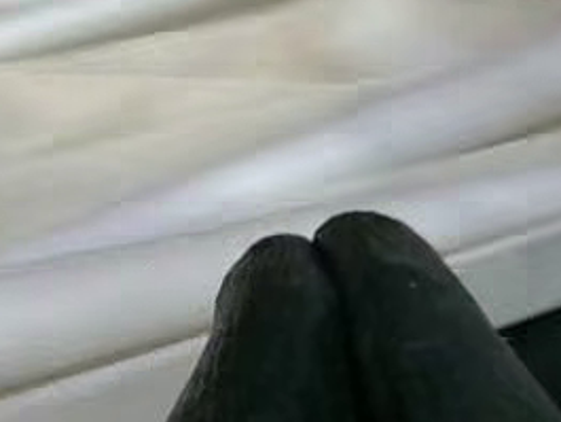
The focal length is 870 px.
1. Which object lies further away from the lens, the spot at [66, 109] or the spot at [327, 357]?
the spot at [66, 109]
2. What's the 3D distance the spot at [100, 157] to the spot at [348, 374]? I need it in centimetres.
32.1 centimetres
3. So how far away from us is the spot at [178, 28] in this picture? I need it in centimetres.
46.8 centimetres
